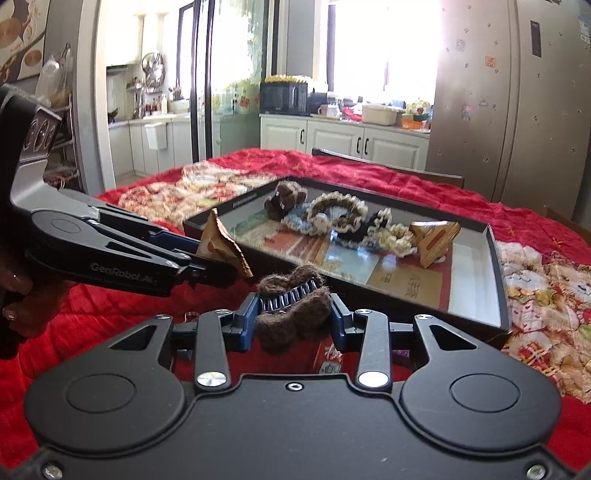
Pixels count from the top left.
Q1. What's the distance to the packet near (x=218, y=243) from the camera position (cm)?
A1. roughly 19.7 centimeters

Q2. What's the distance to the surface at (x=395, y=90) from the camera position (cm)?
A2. roughly 190.0 centimeters

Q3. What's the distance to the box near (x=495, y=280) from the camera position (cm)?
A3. roughly 21.8 centimeters

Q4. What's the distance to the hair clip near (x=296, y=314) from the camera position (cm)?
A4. roughly 11.8 centimeters

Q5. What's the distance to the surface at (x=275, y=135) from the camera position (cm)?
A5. roughly 214.5 centimeters

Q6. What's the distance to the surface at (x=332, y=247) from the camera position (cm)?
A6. roughly 30.9 centimeters

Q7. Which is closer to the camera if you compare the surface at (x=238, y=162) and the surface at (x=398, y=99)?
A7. the surface at (x=238, y=162)

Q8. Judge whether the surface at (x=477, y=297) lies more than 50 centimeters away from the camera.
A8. no

